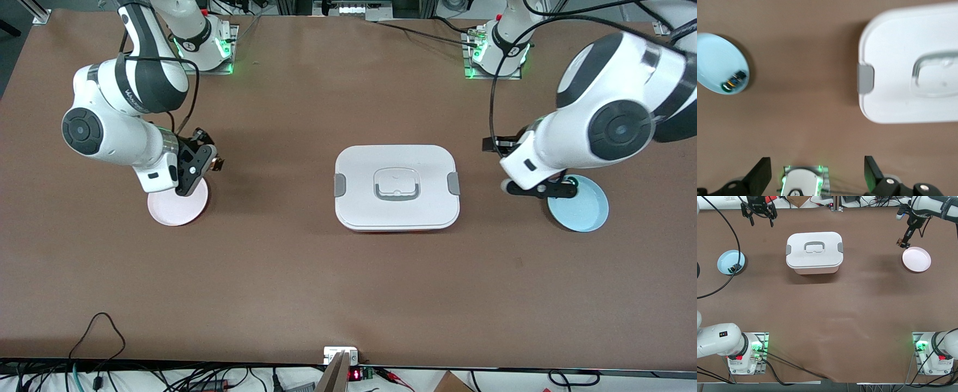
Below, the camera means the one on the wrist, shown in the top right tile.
Prompt: How far is the fingertip position from the green-capped switch located at 731,82 (cm)?
Response: 43.0 centimetres.

